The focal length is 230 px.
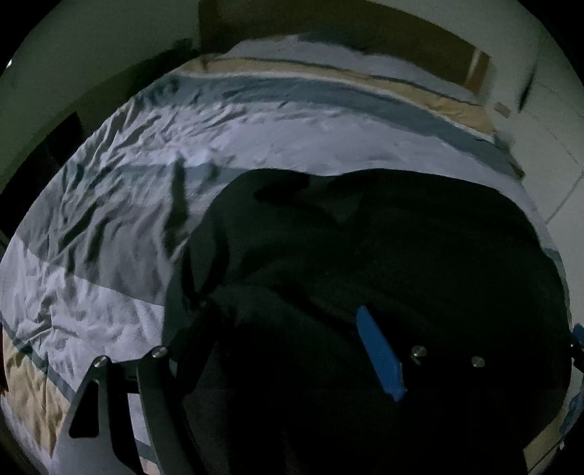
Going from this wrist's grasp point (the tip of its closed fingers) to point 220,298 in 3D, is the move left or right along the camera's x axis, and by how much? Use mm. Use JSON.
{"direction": "left", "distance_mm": 48}

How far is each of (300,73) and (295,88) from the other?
9.16 inches

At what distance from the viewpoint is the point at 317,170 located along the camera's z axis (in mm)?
391

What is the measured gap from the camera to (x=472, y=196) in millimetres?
156

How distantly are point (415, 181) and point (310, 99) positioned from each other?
0.560m

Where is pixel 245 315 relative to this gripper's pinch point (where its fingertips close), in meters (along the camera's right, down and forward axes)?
(-0.028, 0.009, 0.005)

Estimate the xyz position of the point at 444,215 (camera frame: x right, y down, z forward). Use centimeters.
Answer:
(12.9, -2.6, 15.5)

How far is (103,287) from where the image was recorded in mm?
239

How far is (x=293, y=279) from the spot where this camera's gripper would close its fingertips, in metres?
0.025

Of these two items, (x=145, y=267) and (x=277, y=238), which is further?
(x=145, y=267)

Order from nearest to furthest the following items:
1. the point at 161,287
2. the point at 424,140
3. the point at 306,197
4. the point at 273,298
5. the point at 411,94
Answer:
the point at 273,298, the point at 306,197, the point at 161,287, the point at 424,140, the point at 411,94

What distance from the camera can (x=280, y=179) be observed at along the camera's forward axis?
0.213 metres

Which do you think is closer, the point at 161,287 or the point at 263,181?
the point at 263,181

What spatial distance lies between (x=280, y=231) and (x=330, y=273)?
4.9 cm

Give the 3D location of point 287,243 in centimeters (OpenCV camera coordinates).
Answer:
(-0.2, -0.2, 16.5)

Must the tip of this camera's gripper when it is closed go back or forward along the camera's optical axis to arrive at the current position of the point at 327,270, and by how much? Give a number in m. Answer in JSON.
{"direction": "forward", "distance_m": 0.021}

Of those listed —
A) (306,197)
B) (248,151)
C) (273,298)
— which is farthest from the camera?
(248,151)

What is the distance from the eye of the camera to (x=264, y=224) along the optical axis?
17.7cm

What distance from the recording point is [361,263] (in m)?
0.150

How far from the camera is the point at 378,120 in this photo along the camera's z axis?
546 mm

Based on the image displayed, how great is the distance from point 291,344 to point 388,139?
55.3 cm

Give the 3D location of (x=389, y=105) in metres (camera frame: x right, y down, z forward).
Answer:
(0.360, -0.508, 0.640)

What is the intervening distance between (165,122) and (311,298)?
638mm

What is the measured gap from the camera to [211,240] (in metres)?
0.178

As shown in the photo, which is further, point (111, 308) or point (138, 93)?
point (138, 93)

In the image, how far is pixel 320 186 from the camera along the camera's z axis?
203mm

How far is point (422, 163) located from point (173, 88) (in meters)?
0.929
